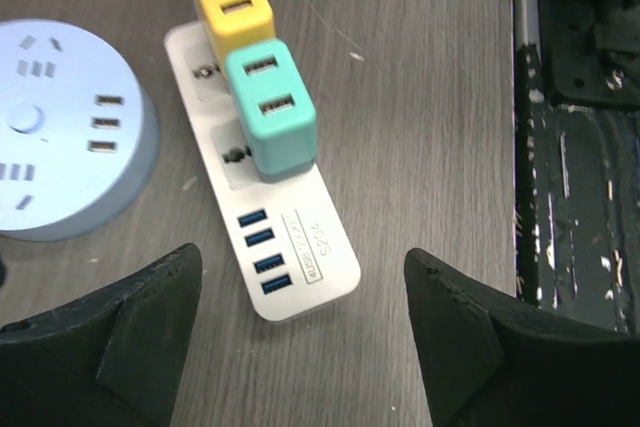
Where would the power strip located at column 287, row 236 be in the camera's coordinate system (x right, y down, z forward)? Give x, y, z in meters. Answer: (-0.009, 0.013, 0.178)
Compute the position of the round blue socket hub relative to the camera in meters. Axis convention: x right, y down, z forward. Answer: (-0.127, -0.040, 0.186)
